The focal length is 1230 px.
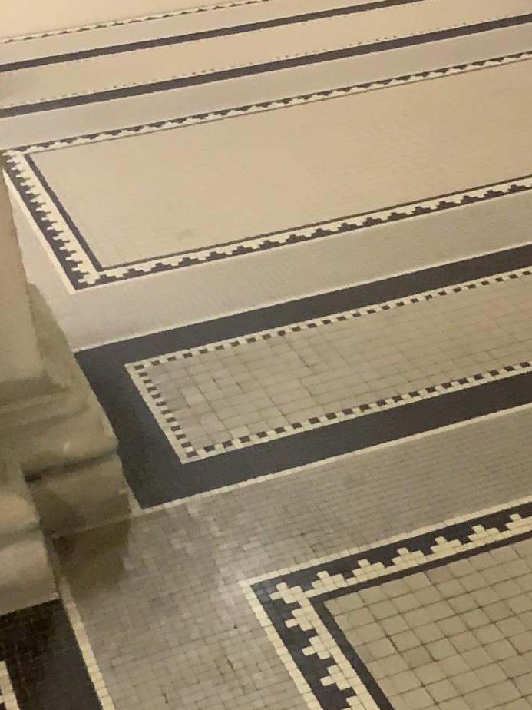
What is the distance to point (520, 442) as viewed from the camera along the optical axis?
255cm

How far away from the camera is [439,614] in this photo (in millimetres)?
2070

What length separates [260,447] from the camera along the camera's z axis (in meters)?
2.59

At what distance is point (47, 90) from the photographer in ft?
16.3

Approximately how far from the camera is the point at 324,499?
94.6 inches

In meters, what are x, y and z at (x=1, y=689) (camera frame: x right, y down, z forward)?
(-0.44, 0.55, 2.00)

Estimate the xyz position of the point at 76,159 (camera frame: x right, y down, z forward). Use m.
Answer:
(-0.63, -0.65, 4.23)

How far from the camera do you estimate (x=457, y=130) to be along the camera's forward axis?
422cm

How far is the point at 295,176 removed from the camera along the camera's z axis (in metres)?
3.95

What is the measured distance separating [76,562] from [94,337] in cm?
93

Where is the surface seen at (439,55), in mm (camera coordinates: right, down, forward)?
(690, -1178, 5004)

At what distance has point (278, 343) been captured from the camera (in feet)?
9.84

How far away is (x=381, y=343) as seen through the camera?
117 inches
